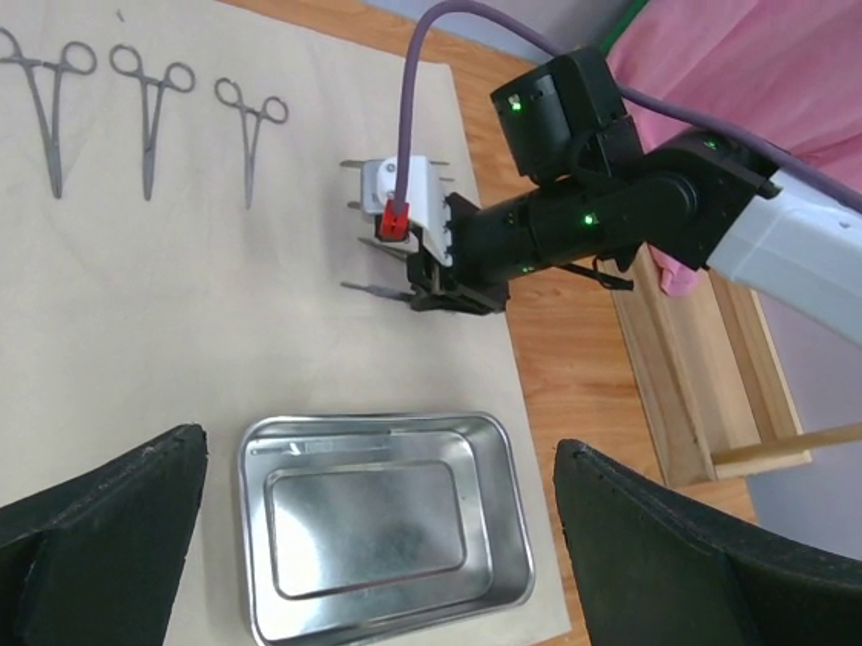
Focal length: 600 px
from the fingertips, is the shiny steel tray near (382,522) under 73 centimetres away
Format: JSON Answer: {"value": true}
